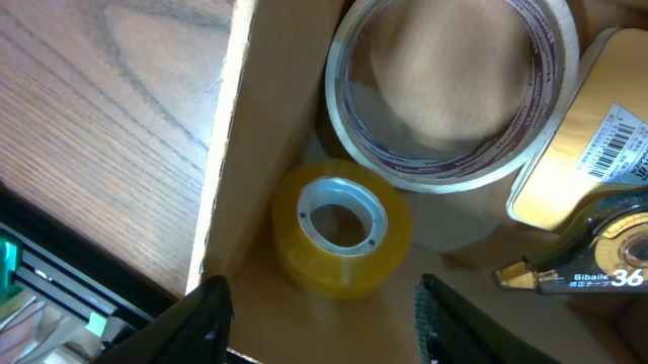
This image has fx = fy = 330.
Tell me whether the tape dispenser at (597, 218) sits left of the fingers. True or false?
False
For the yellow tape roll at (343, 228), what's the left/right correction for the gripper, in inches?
Roughly 0.4 in to the right.
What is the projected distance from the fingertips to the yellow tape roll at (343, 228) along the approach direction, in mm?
57 mm or so.
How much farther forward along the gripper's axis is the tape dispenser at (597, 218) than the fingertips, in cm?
About 3.6 cm, forward only.
